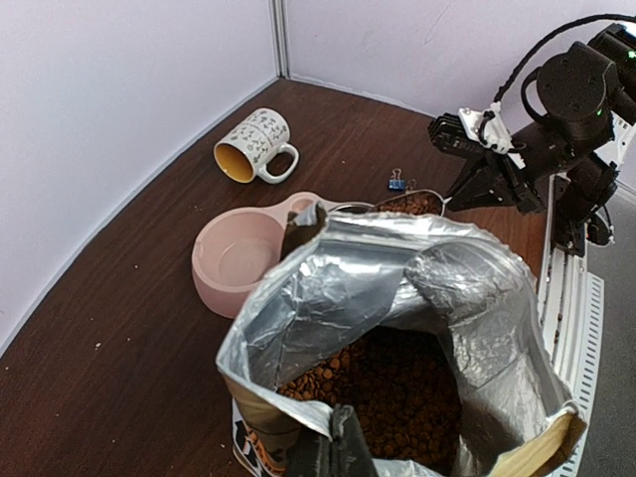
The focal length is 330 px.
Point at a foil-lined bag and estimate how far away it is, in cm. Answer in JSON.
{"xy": [374, 270], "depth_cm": 16.9}
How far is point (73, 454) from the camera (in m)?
0.298
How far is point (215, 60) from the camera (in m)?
0.632
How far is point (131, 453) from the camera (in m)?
0.312
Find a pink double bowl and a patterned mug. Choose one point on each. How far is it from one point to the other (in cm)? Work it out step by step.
Pink double bowl: pixel (237, 247), depth ≈ 48.1 cm
Patterned mug: pixel (243, 153), depth ≈ 50.4 cm
Offset in the image plane ≈ 15.0 cm
Depth offset = 50.4 - 48.1 = 2.3 cm
Total distance = sqrt(offset in the image plane^2 + depth offset^2) = sqrt(15.0^2 + 2.3^2) = 15.2 cm
